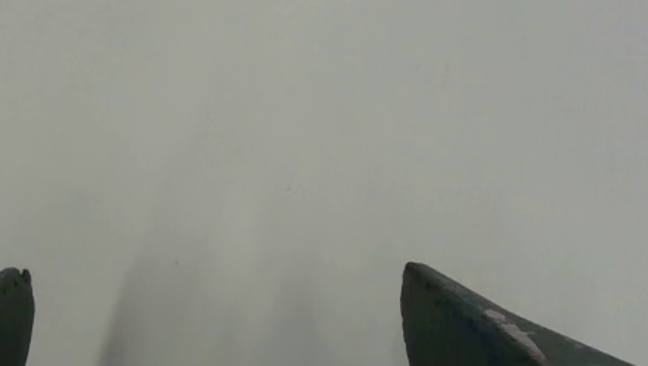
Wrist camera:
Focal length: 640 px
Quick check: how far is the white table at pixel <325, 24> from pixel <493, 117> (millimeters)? Best guess: 81 mm.
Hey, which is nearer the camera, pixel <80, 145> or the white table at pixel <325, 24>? Going with pixel <80, 145>.
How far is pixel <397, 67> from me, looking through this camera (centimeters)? Looks like 27.4 cm.
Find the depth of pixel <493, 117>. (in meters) I'd say 0.266 m.
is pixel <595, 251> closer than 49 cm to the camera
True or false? true
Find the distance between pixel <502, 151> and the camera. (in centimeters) 25.7 cm.
